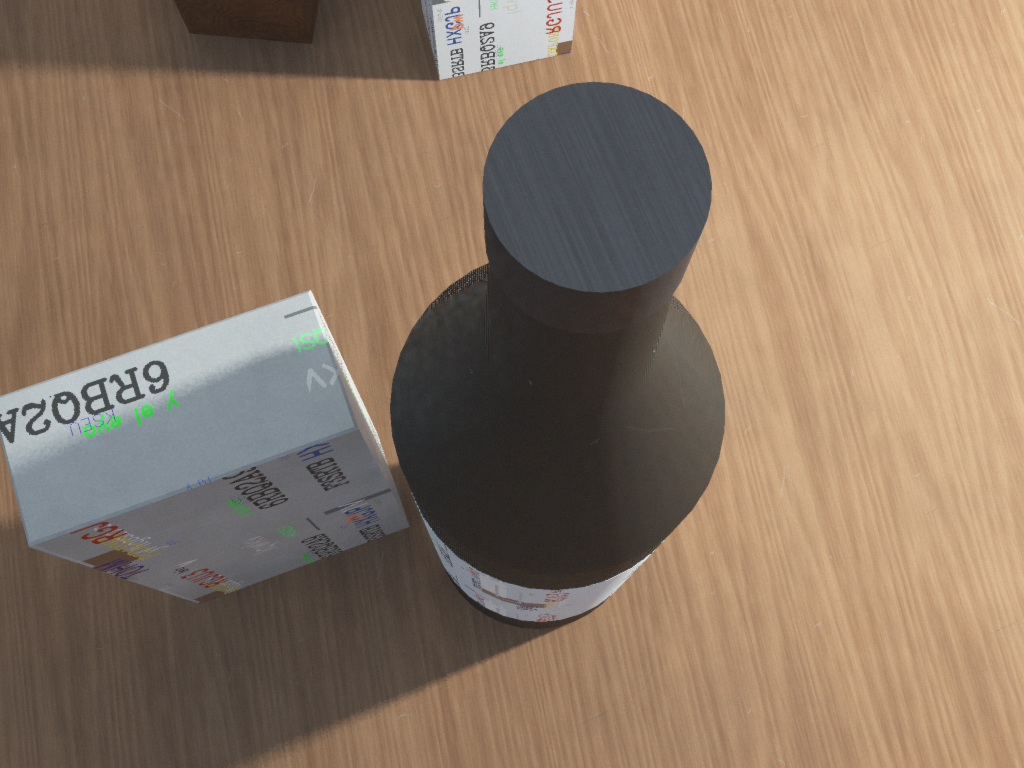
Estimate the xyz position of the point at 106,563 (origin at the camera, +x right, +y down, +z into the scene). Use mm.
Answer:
(-112, 50, 321)

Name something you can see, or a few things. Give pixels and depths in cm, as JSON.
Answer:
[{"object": "bottle", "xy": [565, 362], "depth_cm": 17.9}]

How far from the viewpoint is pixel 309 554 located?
41.9cm

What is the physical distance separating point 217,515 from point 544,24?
25.6 centimetres

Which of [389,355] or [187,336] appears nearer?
[187,336]

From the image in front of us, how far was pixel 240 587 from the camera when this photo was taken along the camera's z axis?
1.414ft

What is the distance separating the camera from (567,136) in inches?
6.01

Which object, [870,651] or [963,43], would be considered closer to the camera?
[870,651]

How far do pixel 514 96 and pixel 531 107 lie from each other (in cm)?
34.7

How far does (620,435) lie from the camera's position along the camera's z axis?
216mm

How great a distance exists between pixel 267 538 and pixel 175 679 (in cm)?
9.5

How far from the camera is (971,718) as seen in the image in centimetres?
42.3

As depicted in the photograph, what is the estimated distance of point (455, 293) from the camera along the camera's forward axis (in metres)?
0.25

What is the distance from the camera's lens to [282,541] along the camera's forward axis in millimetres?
380

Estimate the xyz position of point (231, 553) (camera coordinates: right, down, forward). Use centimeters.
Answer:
(-8.9, 5.4, 36.8)

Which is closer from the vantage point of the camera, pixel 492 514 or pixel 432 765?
pixel 492 514

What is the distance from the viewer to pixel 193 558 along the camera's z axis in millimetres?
355

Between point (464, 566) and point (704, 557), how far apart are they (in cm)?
16.3
